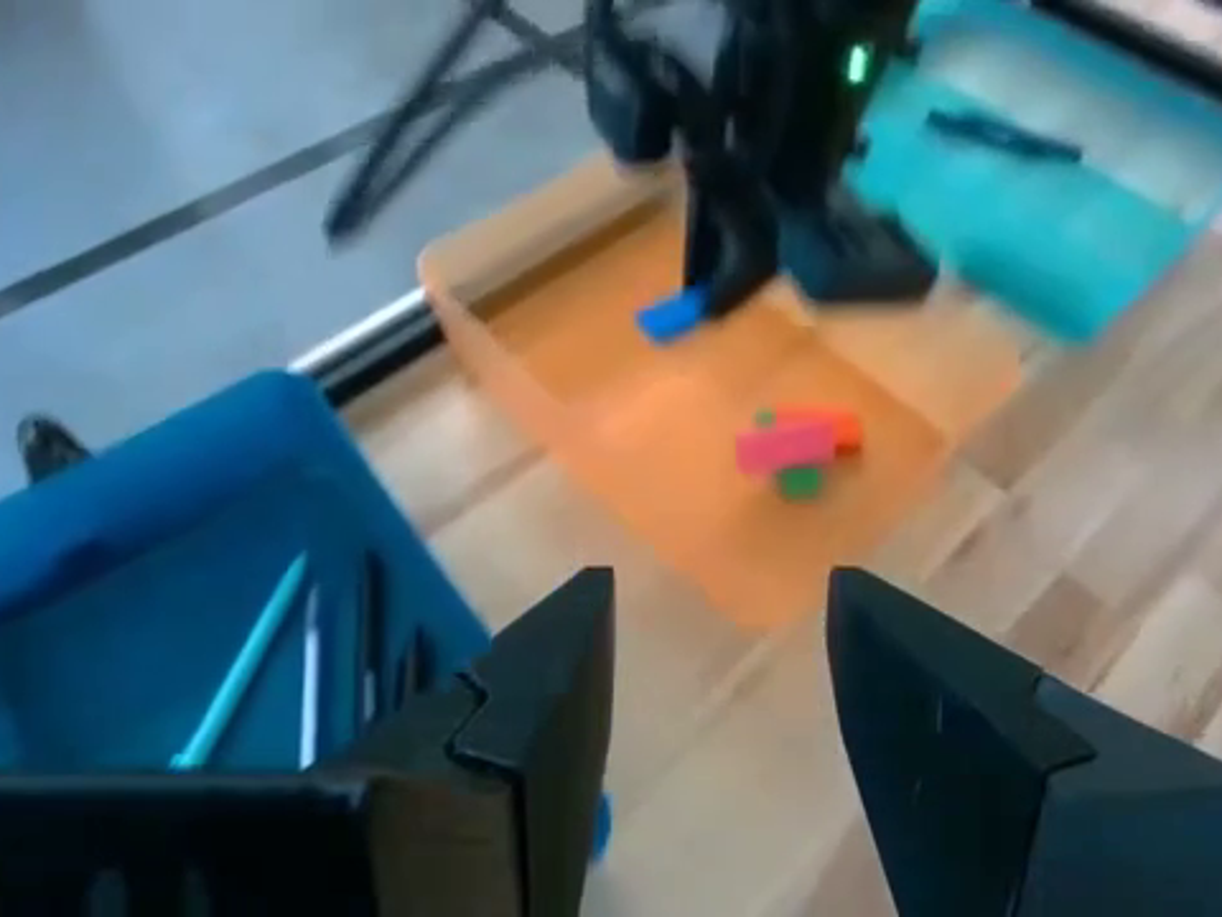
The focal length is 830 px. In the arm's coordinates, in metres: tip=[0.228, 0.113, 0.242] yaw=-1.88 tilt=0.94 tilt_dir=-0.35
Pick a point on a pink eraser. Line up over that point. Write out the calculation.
Pink eraser: at (793, 444)
Spot straight below the gripper: (661, 884)
Gap right in the image ≈ 0.067 m
Gap up in the image ≈ 0.198 m
Image right, in the arm's axes = (cos(yaw), sin(yaw)) = (cos(-1.88), sin(-1.88)) = (-0.304, -0.953)
Image up, in the arm's axes = (-sin(yaw), cos(yaw)) = (0.953, -0.304)
Move = gap right × image right + gap up × image up = 0.067 × (-0.304, -0.953) + 0.198 × (0.953, -0.304) = (0.168, -0.124) m
Target = tip + move = (0.228, 0.113) + (0.168, -0.124) = (0.396, -0.011) m
Length of the move = √(0.168² + (-0.124)²) = 0.209 m
Lined up before moving (within 0.02 m)? 0.209 ≥ 0.02, so no
